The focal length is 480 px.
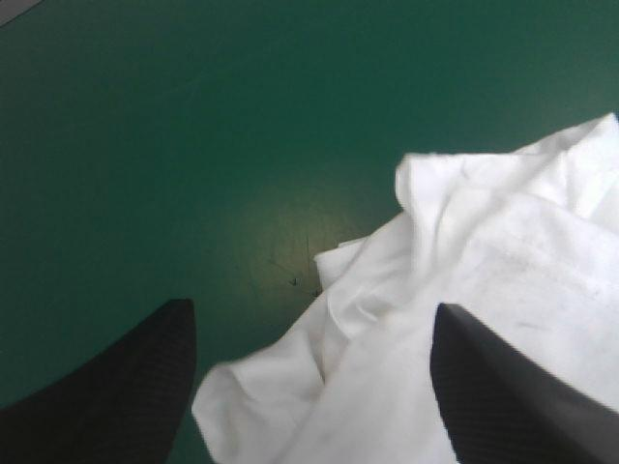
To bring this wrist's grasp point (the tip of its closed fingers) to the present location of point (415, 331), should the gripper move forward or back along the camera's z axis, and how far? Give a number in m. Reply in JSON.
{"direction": "forward", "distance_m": 0.100}

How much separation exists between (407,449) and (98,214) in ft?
0.771

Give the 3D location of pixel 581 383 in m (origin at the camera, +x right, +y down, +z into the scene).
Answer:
(0.112, 0.071, 0.198)

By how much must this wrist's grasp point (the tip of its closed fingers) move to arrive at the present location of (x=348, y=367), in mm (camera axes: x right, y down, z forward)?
(17, 40, 96)

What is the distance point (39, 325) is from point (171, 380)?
0.782ft

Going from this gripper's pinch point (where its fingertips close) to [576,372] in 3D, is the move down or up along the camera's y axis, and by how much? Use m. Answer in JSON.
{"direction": "down", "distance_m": 0.035}

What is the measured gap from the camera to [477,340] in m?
0.098

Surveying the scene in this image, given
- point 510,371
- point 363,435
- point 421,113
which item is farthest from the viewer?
point 421,113

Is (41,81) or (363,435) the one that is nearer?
(363,435)

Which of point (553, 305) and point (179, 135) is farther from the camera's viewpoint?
point (179, 135)

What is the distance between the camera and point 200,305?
269 mm

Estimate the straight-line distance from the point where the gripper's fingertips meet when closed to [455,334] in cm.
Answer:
3.6

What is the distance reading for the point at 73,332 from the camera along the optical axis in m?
0.288

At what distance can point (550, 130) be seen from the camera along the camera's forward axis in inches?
9.66

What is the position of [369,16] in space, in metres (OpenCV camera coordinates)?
(0.039, -0.123, 0.307)

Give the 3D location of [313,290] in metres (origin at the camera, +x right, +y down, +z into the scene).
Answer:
(0.003, 0.043, 0.252)

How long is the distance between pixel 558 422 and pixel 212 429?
201 mm

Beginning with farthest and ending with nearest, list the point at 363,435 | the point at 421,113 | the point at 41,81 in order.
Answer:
the point at 41,81, the point at 421,113, the point at 363,435

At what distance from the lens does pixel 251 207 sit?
0.925 ft

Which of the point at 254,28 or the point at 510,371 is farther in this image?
the point at 254,28

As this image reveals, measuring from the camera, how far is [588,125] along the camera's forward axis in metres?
0.238

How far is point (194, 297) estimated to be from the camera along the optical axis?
0.272m

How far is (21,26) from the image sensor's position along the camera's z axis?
430 millimetres

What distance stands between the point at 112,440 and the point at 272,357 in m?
0.168

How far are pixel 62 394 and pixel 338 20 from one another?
0.947 feet

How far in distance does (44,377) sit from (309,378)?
0.163 meters

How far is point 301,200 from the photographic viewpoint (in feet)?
0.899
